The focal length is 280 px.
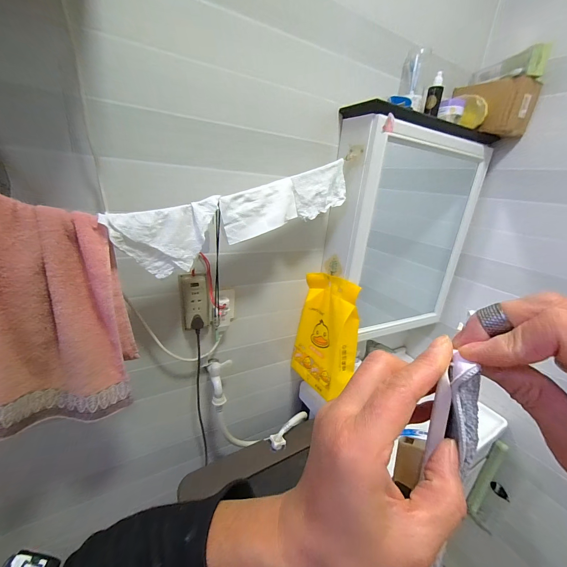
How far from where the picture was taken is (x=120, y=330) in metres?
0.525

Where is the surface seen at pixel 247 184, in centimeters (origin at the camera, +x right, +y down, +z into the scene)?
(-9.7, -26.4, 74.1)

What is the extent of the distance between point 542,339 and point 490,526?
1448 mm

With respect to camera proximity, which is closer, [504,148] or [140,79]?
[140,79]

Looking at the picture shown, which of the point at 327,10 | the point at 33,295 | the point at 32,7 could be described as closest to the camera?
the point at 33,295

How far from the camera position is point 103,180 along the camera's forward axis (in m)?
0.522

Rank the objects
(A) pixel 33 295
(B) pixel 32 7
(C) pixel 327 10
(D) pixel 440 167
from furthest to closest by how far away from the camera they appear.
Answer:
(D) pixel 440 167, (C) pixel 327 10, (B) pixel 32 7, (A) pixel 33 295

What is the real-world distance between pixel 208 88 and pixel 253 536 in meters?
0.786

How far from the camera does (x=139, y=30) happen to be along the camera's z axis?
51.5 cm

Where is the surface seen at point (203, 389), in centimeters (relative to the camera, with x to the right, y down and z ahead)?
(-23.8, 31.7, 83.1)

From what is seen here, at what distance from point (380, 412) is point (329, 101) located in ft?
2.719

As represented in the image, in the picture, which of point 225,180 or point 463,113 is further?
point 463,113

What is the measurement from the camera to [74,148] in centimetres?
51.0

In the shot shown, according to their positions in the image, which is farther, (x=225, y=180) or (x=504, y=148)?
(x=504, y=148)

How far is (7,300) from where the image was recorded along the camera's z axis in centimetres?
41.0

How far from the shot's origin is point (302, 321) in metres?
0.933

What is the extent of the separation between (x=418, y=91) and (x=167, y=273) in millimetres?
862

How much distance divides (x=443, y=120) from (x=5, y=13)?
102.0 cm

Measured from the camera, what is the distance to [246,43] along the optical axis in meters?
0.633

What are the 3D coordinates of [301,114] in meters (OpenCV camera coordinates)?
(0.048, -0.463, 0.761)

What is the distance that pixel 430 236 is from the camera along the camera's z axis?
3.920 feet

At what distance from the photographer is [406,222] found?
122.4 cm

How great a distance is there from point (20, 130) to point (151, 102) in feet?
0.766
